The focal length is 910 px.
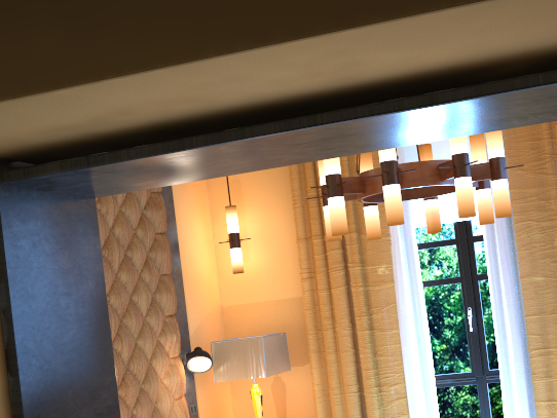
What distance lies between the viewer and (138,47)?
2302mm

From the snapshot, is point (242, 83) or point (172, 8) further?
point (242, 83)

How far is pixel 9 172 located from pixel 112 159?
1.25 ft

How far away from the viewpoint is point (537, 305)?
6375 millimetres

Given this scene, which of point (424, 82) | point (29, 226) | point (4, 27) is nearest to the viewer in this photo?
point (4, 27)

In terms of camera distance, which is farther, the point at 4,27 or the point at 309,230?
the point at 309,230

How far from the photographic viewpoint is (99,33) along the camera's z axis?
2344 mm

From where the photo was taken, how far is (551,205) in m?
6.40

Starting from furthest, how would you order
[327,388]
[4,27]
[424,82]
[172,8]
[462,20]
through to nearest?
[327,388] > [424,82] > [4,27] > [172,8] > [462,20]

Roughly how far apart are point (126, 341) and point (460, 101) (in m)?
3.79

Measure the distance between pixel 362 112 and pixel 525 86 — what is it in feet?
1.54

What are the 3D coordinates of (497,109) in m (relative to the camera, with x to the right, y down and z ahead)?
(0.66, -0.30, 2.72)

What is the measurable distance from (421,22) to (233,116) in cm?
91

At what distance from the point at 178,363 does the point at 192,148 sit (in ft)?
12.6

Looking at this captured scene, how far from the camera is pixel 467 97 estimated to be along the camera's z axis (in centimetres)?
255

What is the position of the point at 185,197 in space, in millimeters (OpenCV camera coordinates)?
(-712, -81, 7171)

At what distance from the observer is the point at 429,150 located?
17.8 ft

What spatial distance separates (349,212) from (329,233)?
179 cm

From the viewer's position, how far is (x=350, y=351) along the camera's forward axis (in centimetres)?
680

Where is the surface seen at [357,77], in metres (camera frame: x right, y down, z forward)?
(0.22, -0.36, 2.55)

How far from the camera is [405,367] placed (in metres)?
6.69

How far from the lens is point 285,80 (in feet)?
8.21

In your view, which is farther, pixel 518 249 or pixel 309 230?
pixel 309 230
